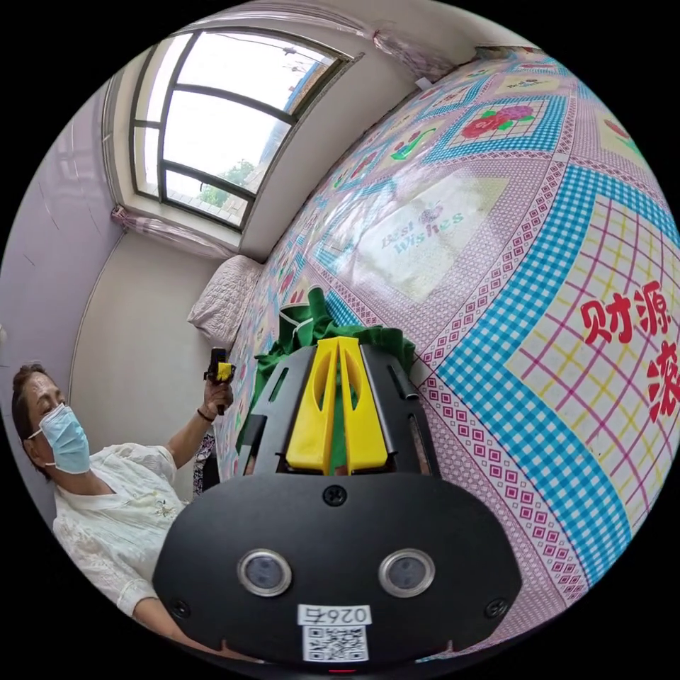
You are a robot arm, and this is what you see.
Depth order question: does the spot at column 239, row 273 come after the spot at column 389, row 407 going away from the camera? yes
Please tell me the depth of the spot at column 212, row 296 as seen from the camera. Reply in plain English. The depth is 1869 millimeters.
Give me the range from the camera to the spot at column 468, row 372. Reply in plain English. Its depth is about 127 millimeters.
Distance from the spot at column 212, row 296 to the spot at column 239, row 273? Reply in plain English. It comes to 403 millimeters.
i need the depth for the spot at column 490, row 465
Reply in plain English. About 90 millimeters.
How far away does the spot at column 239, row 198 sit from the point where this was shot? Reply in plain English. The depth is 1673 millimeters.
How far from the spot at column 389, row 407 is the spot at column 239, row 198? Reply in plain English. That's roughly 2542 millimeters.
